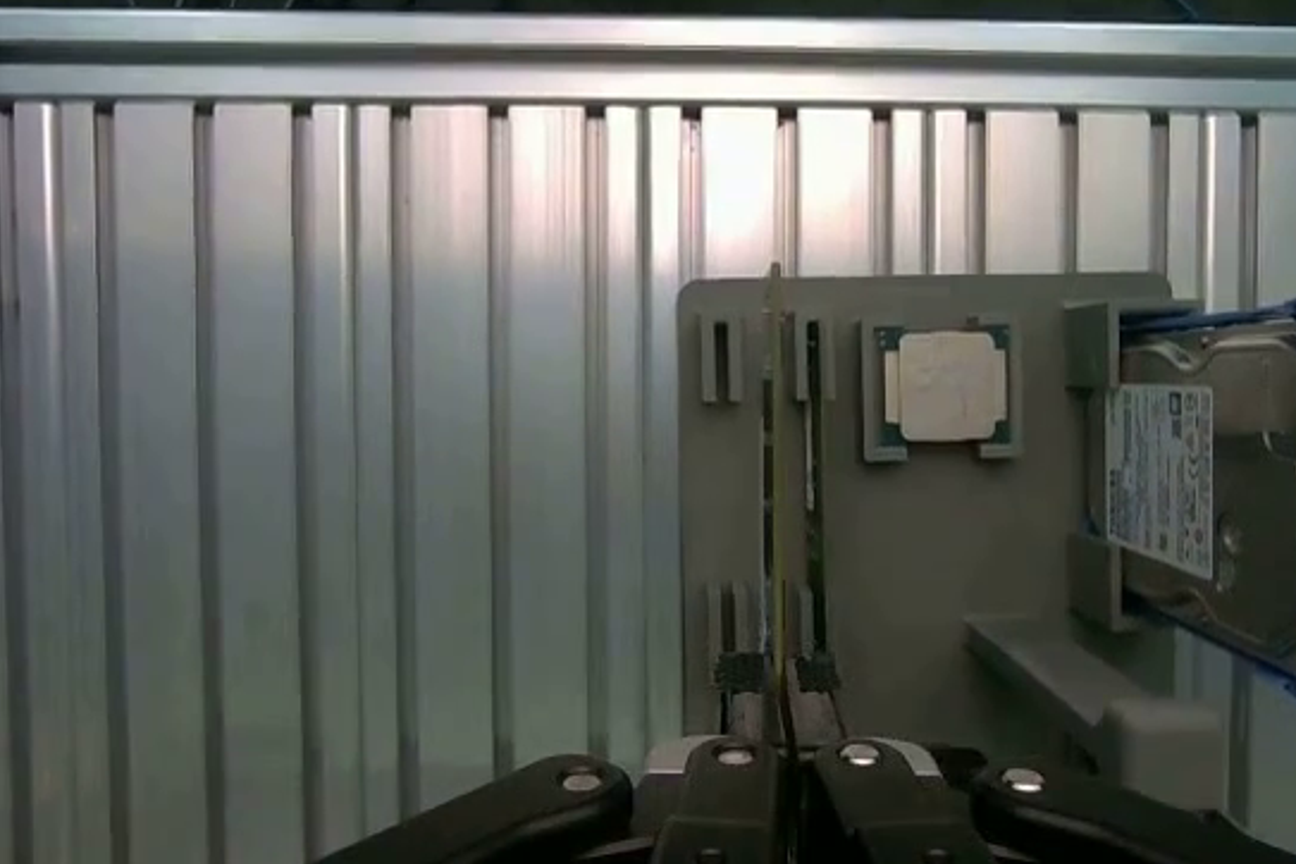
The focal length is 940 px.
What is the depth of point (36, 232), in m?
0.38
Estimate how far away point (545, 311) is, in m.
0.39
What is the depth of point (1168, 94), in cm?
39.6
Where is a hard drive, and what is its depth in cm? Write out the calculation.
Pixel: (1237, 495)
Edges: (1246, 654), (1248, 322)
Apparent size = sqrt((1248 - 1246)^2 + (654 - 322)^2) = 332 px
Actual size ≈ 10.0 cm
Distance from the camera = focal length * actual size / apparent size = 940 * 10.0 / 332 = 28.3 cm
